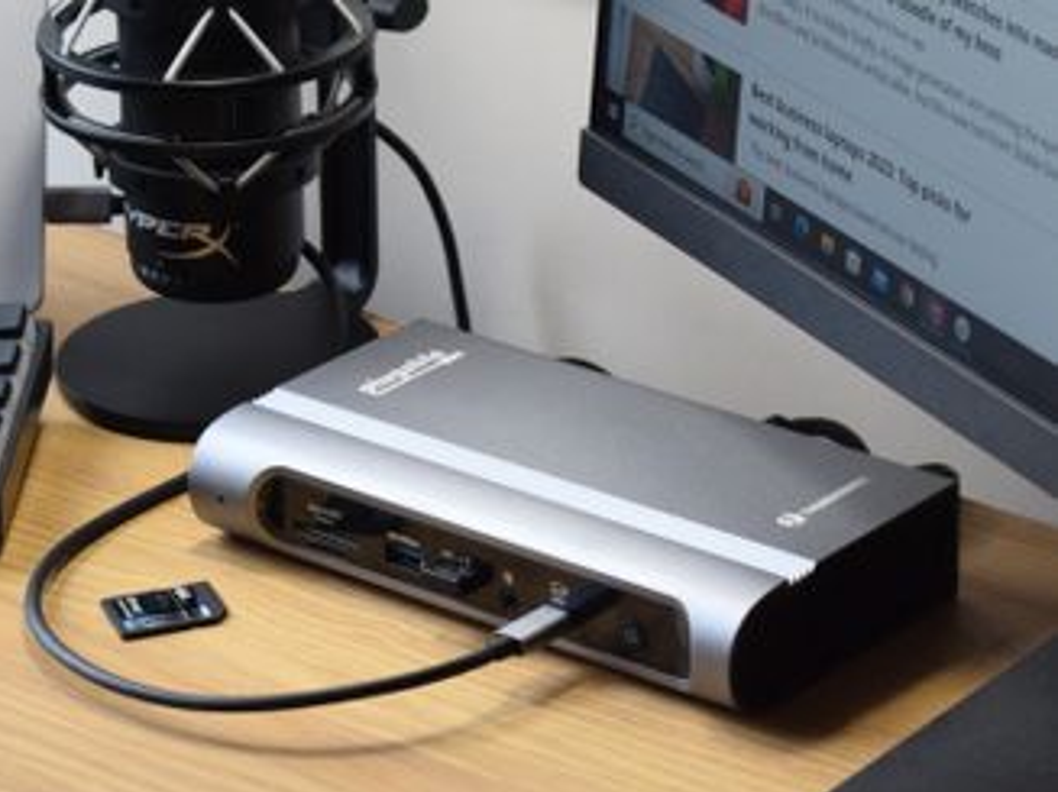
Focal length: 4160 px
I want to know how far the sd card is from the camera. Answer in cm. 116.3 cm
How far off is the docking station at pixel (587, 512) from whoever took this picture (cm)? 113.5 cm
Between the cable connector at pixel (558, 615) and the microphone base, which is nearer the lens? the cable connector
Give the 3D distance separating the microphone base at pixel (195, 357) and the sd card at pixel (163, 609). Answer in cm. 15.4 cm
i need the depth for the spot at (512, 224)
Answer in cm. 139.5 cm
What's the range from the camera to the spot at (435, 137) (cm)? 140.7 cm
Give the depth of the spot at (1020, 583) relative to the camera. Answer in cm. 118.1 cm
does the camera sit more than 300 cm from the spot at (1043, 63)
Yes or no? no
